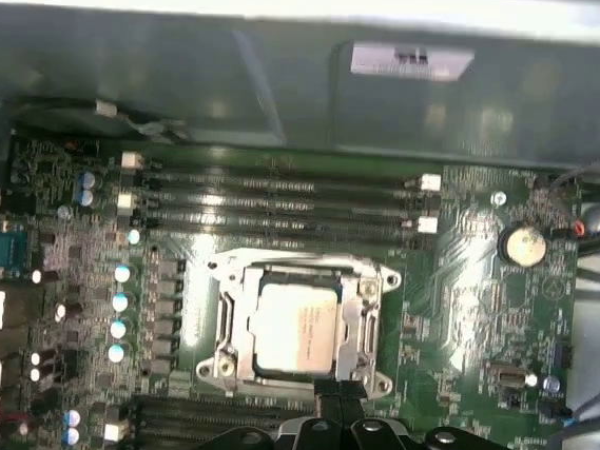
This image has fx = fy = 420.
(1) Answer this for the image: the green motherboard near (472, 308) closer to the camera than pixel (441, 61)? Yes or no?
Solution: No
(2) Distance, the cpu near (295, 326) to the coin battery near (524, 245)?
Solution: 12 cm
(3) Give me the depth of pixel (21, 348).
Solution: 22 cm
